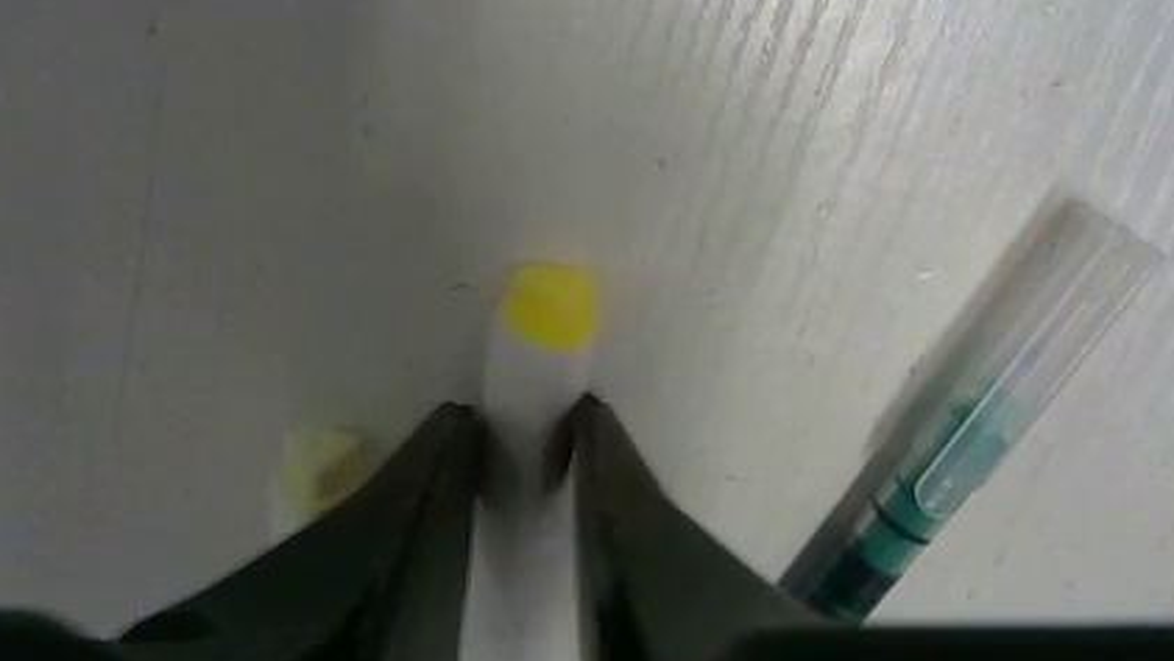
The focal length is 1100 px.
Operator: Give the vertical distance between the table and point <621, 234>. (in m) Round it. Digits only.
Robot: 0.00
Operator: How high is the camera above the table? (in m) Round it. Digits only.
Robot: 0.13
